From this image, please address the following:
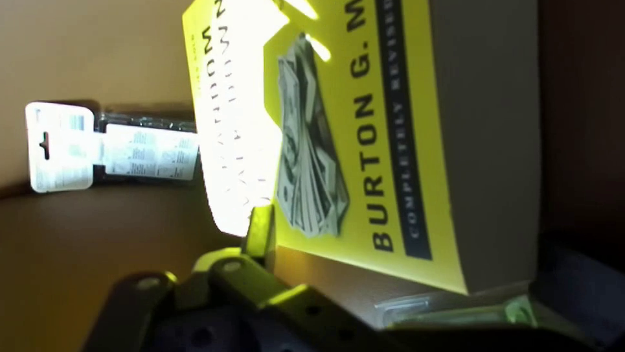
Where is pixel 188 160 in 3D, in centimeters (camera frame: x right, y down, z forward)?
(-13.9, -1.7, 53.3)

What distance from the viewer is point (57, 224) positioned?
1.545 ft

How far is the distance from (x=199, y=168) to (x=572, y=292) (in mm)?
461

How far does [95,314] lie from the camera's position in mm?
398

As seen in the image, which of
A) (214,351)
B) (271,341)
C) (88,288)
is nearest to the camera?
(271,341)

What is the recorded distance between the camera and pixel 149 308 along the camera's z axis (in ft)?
0.326

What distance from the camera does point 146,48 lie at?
0.460 metres

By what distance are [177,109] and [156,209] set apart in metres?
0.110

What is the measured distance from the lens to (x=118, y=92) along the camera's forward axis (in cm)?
47.9

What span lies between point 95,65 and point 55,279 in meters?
0.198

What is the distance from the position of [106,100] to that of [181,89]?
7.5 cm

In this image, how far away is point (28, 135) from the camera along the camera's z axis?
0.468 m

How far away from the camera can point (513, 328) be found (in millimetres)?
98

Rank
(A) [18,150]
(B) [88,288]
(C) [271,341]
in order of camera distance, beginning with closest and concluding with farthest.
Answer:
(C) [271,341] < (B) [88,288] < (A) [18,150]

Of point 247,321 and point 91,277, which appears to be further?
point 91,277

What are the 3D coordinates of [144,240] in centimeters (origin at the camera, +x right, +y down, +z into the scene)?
(-16.7, 6.4, 47.4)

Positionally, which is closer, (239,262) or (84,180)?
(239,262)

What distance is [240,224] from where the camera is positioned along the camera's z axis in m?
0.257

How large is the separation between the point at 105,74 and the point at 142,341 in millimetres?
427

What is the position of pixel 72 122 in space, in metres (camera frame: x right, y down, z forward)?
(-0.236, -0.052, 0.471)

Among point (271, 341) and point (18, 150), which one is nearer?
point (271, 341)

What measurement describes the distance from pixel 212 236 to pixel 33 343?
17.7 cm

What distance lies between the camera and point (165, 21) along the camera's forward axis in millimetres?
451
